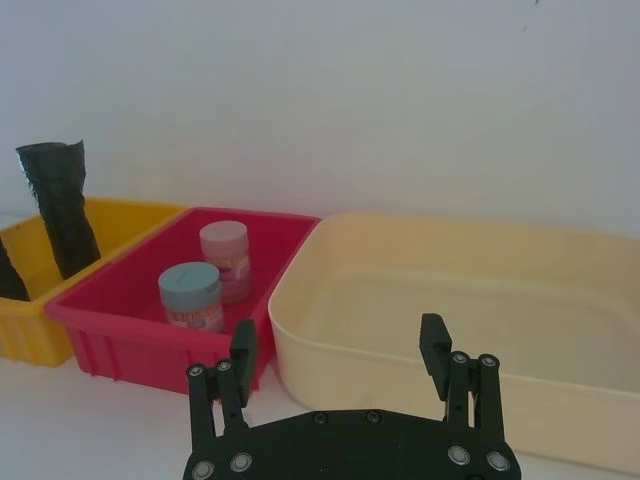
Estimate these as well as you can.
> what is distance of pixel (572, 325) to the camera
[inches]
Somewhere near 15.8in.
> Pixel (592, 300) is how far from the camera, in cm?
Approximately 43.9cm.
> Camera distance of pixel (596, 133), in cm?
Close to 43.5cm.
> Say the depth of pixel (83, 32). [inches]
Close to 20.5in.
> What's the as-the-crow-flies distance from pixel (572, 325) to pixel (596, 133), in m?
Estimated: 0.215m.
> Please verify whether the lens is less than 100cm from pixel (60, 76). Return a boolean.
true
